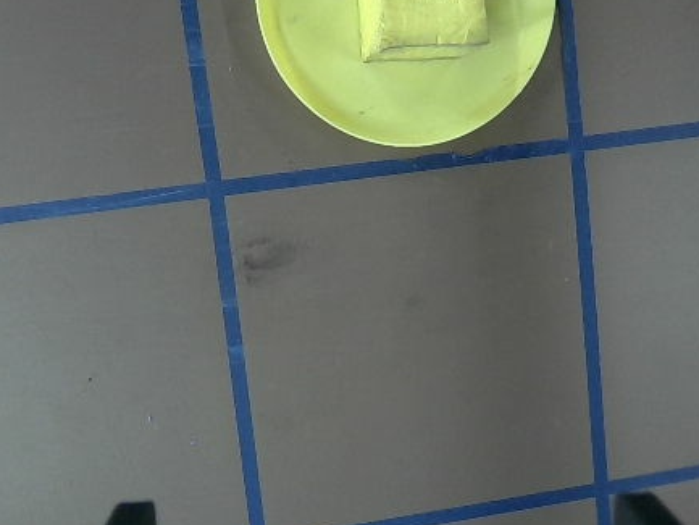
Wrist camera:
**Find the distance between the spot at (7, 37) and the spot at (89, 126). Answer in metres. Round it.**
It comes to 0.07m.

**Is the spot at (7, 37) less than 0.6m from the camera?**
Yes

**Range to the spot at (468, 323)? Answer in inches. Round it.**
The camera is 20in from the spot at (468, 323).

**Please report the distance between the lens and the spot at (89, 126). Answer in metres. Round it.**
About 0.45m.

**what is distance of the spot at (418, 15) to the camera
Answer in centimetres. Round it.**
Looks like 40cm.

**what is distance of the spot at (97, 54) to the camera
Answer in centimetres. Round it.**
I'd say 44cm.

